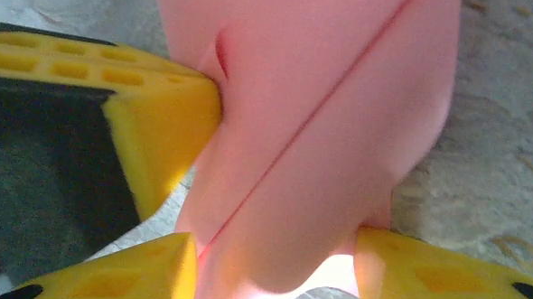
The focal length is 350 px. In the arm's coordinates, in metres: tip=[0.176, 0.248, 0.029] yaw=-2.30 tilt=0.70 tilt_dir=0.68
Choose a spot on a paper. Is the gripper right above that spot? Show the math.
Paper: at (325, 32)
Where the gripper would land: (293, 232)
Offset right in the picture ≈ 0.005 m
Offset up in the picture ≈ 0.055 m
Picture right, in the arm's axes = (cos(yaw), sin(yaw)) = (cos(-2.30), sin(-2.30)) = (-0.666, -0.746)
Picture up, in the arm's axes = (-sin(yaw), cos(yaw)) = (0.746, -0.666)
Move = offset right × picture right + offset up × picture up = 0.005 × (-0.666, -0.746) + 0.055 × (0.746, -0.666) = (0.038, -0.040) m
Goal = tip + move = (0.176, 0.248) + (0.038, -0.040) = (0.214, 0.208) m
Distance to move = √(0.038² + (-0.040)²) = 0.055 m
Lined up (within 0.02 m)? 0.055 ≥ 0.02, so no
